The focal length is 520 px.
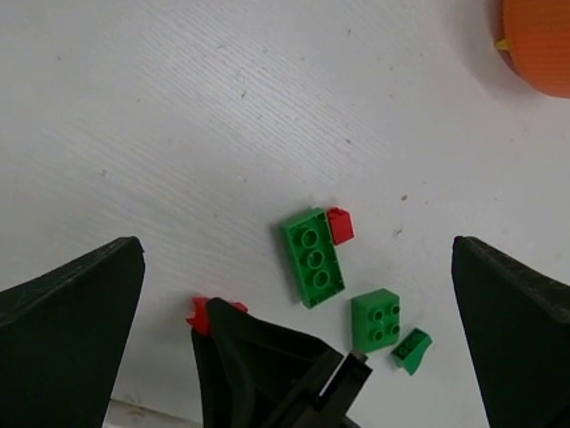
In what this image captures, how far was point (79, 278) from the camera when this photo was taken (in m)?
0.12

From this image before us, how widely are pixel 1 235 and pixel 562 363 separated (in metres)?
0.27

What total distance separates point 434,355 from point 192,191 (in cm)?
26.8

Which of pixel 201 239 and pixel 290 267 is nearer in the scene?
pixel 201 239

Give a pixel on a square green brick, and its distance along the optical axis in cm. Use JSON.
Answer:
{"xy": [376, 319], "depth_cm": 38.3}

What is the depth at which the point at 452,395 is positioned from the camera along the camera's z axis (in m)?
0.48

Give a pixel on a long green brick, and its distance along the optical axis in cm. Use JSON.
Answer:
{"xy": [310, 256], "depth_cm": 36.2}

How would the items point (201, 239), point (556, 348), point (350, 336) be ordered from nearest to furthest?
point (556, 348)
point (201, 239)
point (350, 336)

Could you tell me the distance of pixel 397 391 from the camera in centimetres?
44.1

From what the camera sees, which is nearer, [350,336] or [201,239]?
[201,239]

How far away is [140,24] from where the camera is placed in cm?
28.3

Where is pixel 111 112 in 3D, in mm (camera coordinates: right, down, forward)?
(-94, -55, 287)

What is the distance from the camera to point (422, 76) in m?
0.38

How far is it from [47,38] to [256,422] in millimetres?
212

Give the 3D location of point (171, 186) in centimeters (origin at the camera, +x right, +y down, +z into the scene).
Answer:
(-6.7, -1.7, 31.1)

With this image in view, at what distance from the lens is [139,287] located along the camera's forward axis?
15.2cm

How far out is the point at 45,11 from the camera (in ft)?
0.86

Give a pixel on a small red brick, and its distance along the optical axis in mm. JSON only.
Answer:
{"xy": [340, 226], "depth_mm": 357}

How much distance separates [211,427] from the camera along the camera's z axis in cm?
26.7

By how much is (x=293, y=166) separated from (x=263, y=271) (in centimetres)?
7.3
